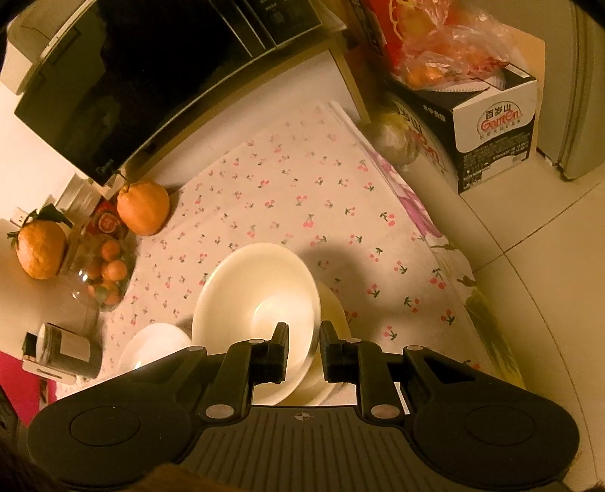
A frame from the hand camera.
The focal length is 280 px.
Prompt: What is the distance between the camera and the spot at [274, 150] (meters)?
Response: Looks like 0.409 m.

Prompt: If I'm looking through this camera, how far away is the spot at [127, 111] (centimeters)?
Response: It's 32.3 cm away.

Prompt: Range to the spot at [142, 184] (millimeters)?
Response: Roughly 419 mm from the viewpoint.

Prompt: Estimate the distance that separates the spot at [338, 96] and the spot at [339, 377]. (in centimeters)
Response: I get 50.2 cm.

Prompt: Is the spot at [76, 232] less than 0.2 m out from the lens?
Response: No

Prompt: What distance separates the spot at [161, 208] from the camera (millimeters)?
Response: The spot at [161, 208] sits about 438 mm away.

